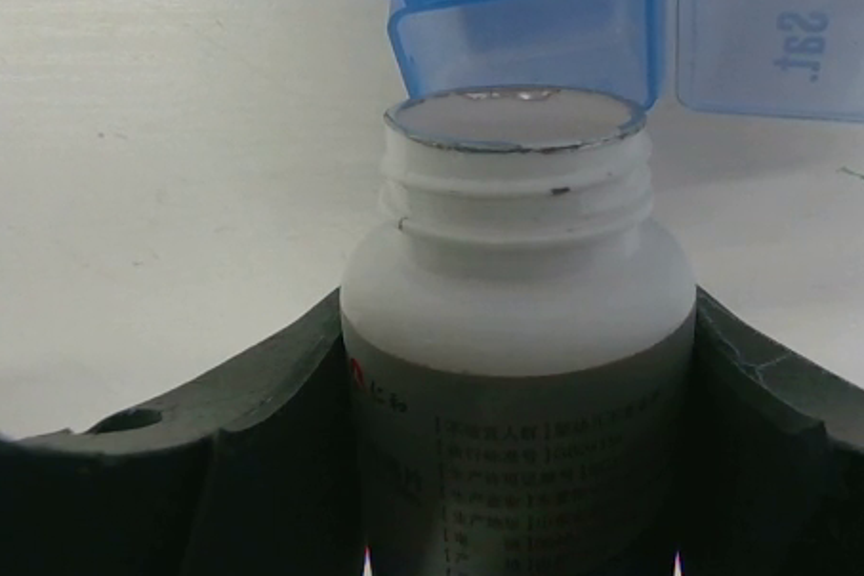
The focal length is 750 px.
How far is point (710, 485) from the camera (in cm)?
9.7
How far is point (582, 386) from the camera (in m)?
0.086
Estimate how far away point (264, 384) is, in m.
0.086
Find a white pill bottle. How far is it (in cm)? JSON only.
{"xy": [517, 304], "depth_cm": 8.6}
